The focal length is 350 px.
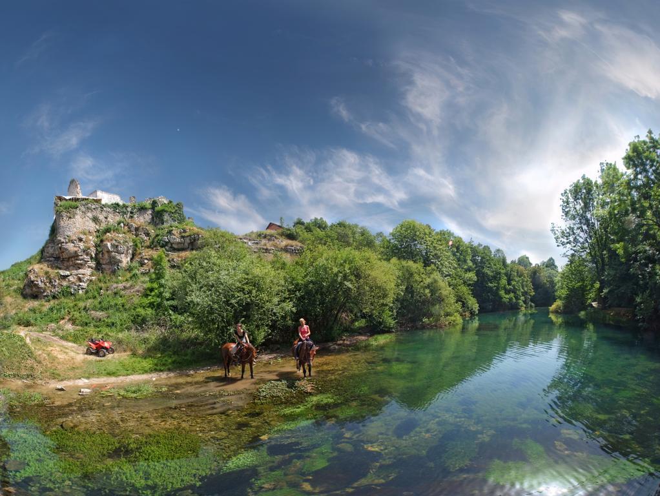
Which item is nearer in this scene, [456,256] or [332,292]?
[332,292]

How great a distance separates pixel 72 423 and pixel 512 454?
1142 centimetres

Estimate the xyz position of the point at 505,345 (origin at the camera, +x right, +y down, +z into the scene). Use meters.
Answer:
(12.55, 7.00, 24.84)

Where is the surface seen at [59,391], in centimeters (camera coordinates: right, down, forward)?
(-1050, 555, 1346)

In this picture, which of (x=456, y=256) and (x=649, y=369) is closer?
(x=649, y=369)

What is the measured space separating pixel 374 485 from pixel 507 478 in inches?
108

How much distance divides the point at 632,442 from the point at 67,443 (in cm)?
1361

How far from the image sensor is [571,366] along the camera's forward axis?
17.5 metres

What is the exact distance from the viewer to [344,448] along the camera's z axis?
8234 mm

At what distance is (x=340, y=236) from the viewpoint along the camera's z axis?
219ft

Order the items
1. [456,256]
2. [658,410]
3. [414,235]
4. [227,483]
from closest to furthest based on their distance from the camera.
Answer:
[227,483] → [658,410] → [414,235] → [456,256]

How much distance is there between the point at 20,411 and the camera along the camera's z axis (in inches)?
421

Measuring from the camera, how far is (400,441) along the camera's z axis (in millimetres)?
8727

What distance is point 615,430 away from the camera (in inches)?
364

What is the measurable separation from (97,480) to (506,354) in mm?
21260

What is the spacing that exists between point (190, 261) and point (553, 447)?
3112 cm

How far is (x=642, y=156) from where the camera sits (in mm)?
28250

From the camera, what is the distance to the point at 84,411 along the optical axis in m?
10.9

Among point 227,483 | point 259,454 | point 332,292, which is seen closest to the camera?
point 227,483

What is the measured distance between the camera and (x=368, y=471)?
7188 millimetres

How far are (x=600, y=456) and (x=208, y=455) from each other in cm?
880

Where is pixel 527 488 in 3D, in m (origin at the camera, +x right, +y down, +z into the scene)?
(3.74, 4.55, 6.57)
